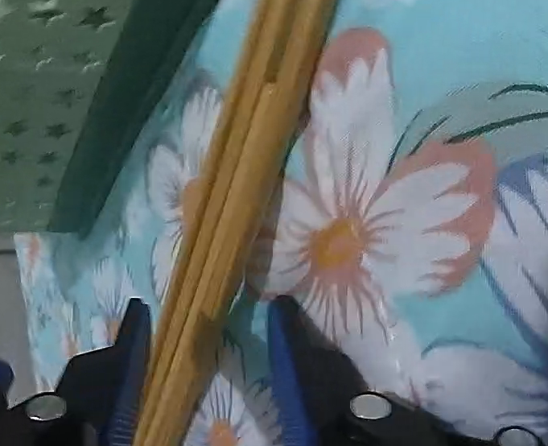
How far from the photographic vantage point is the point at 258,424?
12.5 cm

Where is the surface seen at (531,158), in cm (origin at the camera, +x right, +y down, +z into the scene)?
(3.8, -0.9, 6.6)

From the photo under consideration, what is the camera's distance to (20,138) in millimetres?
167

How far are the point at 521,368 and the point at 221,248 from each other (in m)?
0.075

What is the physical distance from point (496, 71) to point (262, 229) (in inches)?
2.68

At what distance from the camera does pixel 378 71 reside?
0.088 metres

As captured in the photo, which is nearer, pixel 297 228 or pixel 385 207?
pixel 385 207

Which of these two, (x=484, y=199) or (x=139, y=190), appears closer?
(x=484, y=199)

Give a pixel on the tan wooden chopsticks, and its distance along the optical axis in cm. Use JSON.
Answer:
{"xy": [245, 164], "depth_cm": 11.3}

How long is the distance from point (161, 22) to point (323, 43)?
0.222 feet

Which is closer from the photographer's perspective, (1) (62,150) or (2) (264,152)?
(2) (264,152)

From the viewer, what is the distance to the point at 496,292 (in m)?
0.072

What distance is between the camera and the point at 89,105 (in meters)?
0.166

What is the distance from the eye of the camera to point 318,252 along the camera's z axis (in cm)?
10.5

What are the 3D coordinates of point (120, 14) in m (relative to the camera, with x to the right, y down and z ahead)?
(-0.045, -0.063, 0.135)

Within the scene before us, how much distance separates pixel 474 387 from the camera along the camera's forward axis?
0.075m

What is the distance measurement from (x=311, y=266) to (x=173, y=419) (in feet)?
0.265

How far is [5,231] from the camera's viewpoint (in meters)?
0.224
